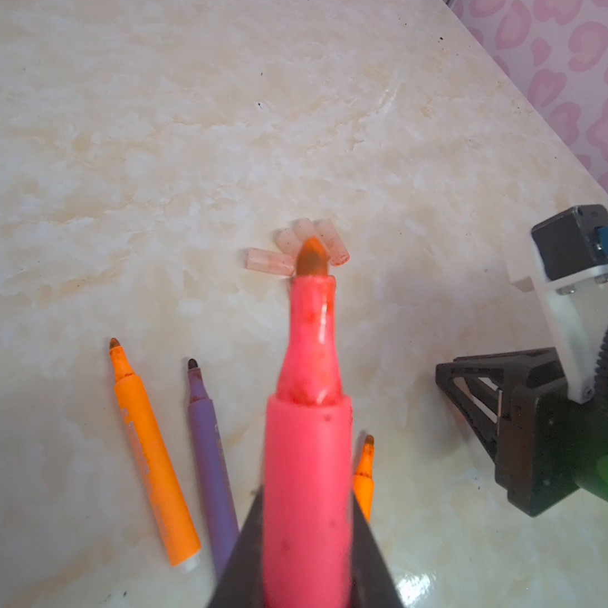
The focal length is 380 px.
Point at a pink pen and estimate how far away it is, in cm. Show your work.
Location: (307, 541)
Edge pixels: (266, 431), (350, 433)
Apparent size = √((350 − 266)² + (433 − 431)²) = 84 px
True size ≈ 1.5 cm
Distance from the camera = focal length × true size / apparent size = 380 × 1.5 / 84 = 6.8 cm
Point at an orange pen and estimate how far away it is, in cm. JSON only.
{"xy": [180, 539], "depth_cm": 18.6}
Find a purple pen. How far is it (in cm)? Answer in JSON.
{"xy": [218, 504], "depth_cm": 19.9}
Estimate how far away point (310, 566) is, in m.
0.062
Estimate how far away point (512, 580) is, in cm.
24.6
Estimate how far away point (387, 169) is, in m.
0.395
